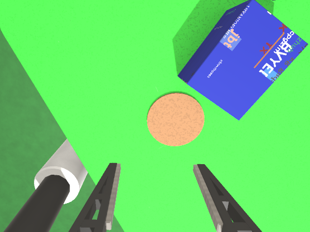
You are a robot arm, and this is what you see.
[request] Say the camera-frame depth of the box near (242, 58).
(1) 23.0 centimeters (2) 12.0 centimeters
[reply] 1
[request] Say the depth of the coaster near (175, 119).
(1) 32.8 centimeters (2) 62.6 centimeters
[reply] 1
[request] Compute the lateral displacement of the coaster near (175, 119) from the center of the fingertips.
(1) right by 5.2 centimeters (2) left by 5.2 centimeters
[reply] 1
